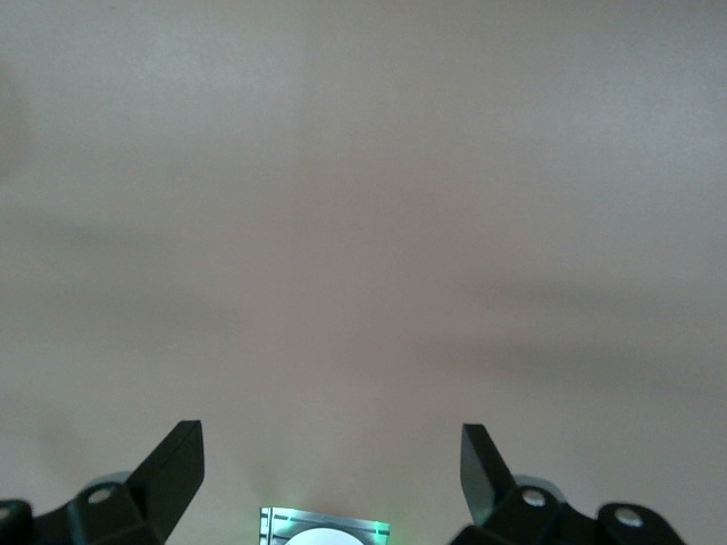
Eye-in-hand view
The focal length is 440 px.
how far is point (x=115, y=392) from point (x=578, y=346) in real life
~641 mm
Can you tell how far point (x=208, y=516) is from the camera?
Close to 671 mm.
Give me the range from the camera to point (x=15, y=370).
Close to 622 mm.
dist point (x=332, y=99) to point (x=43, y=279)?
Straight line: 453 mm.
